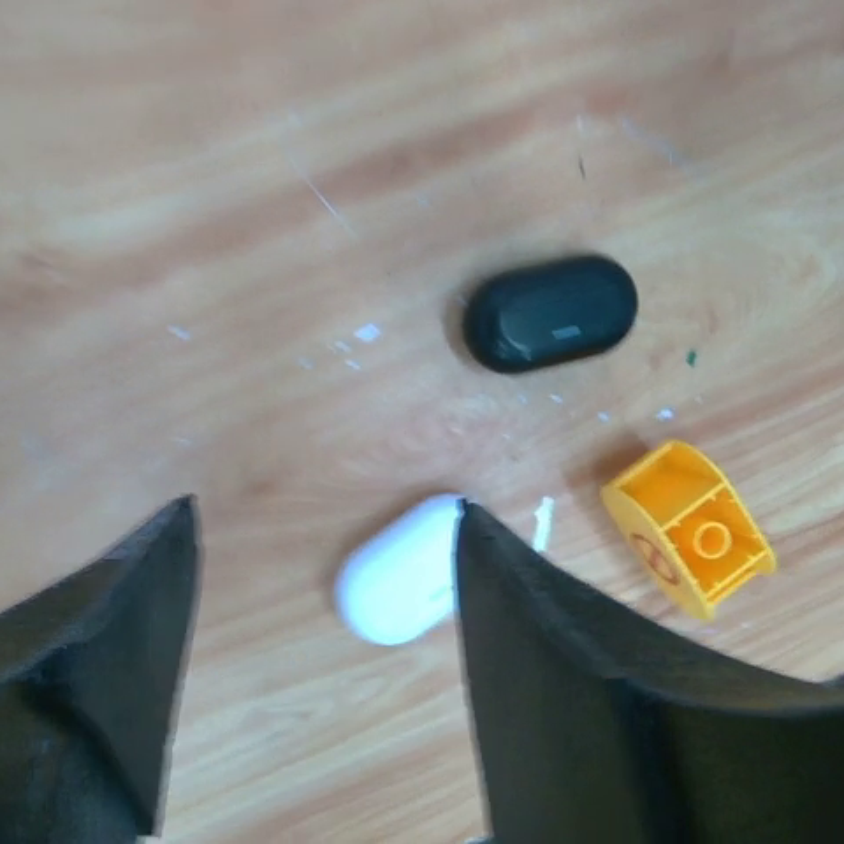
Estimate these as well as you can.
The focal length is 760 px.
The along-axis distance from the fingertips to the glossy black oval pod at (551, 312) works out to 0.123 m.
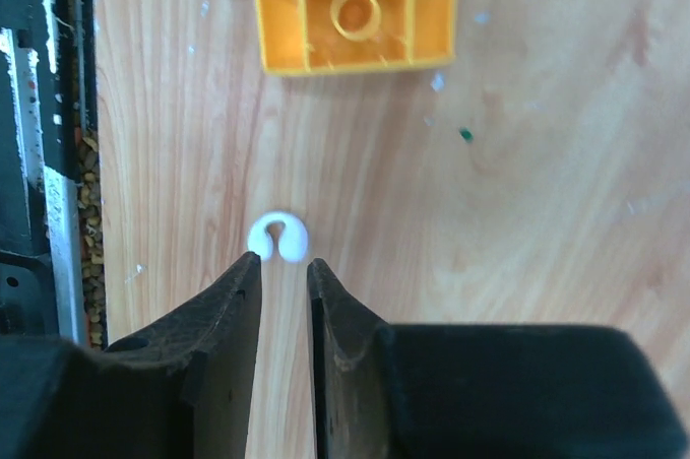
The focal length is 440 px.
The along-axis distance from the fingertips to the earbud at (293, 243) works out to 0.037 m.
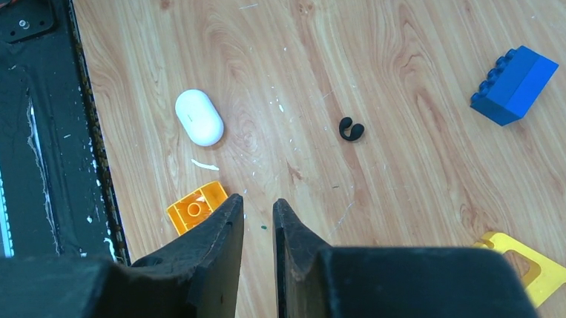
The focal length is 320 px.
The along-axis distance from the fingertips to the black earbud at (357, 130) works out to 0.159 m.
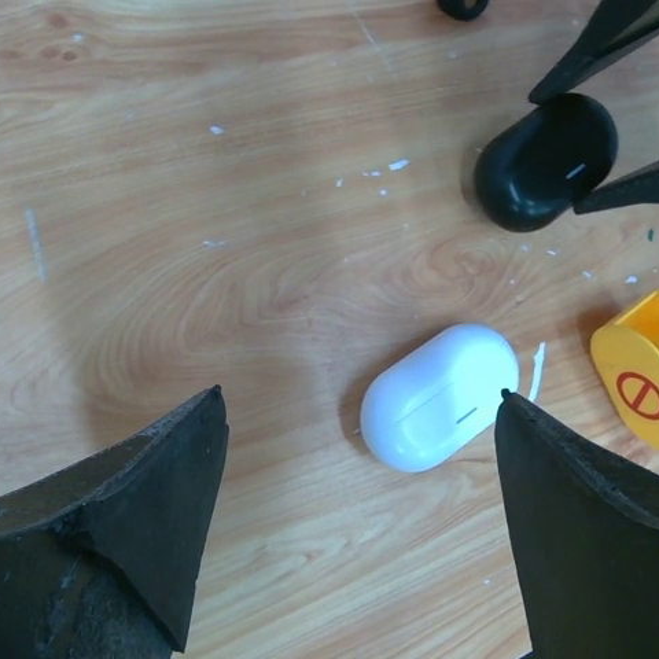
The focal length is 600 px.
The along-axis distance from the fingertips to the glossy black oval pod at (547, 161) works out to 0.109 m.
